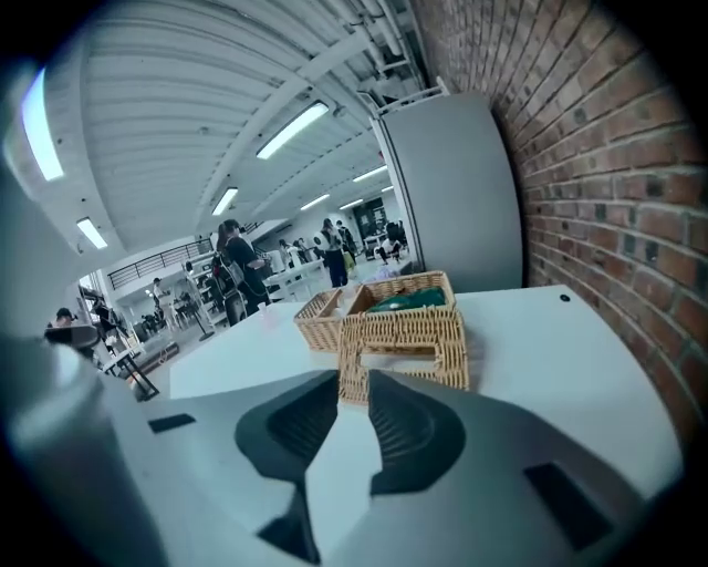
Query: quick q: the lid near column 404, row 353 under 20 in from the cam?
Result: yes
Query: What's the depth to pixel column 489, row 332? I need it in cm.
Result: about 25.0 cm
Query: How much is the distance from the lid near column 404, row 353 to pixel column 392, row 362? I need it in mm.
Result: about 26 mm
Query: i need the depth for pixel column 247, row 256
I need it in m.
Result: about 1.465 m
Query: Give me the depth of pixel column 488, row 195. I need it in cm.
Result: about 56.9 cm
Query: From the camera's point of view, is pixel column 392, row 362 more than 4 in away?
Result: yes
